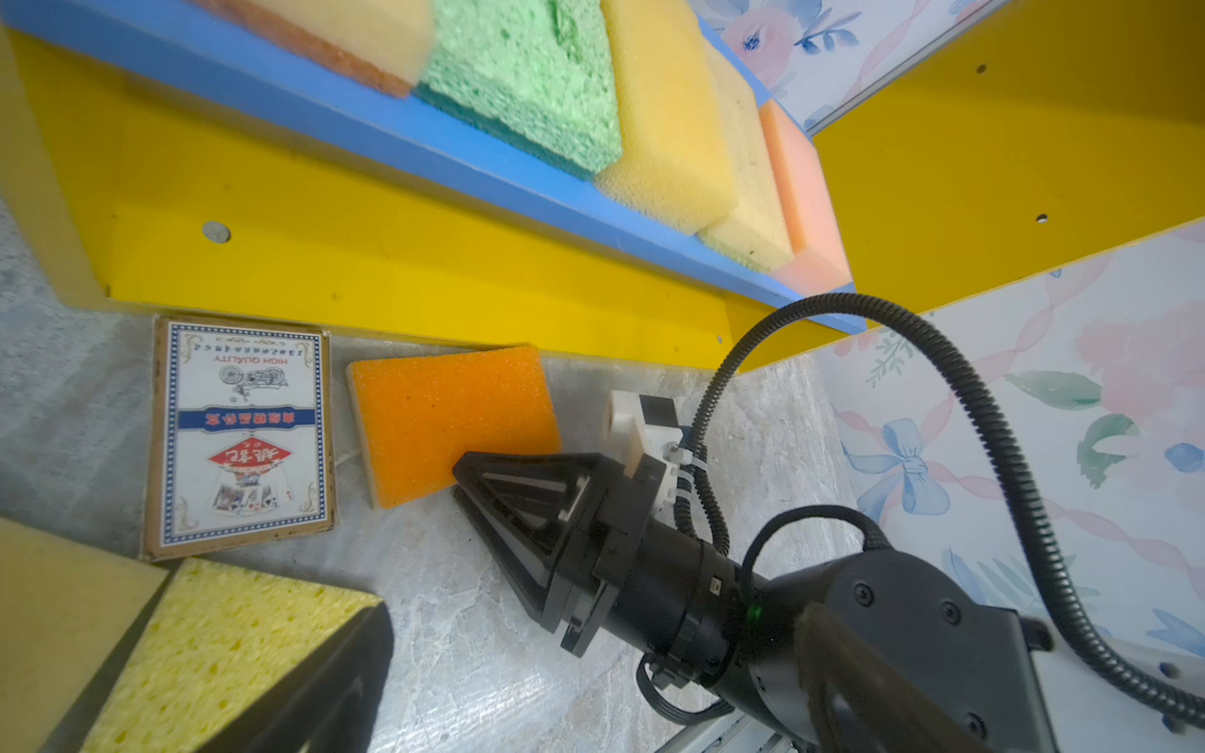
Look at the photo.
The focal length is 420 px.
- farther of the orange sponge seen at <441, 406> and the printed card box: orange sponge
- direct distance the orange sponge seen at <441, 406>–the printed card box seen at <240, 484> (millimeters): 90
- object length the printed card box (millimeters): 87
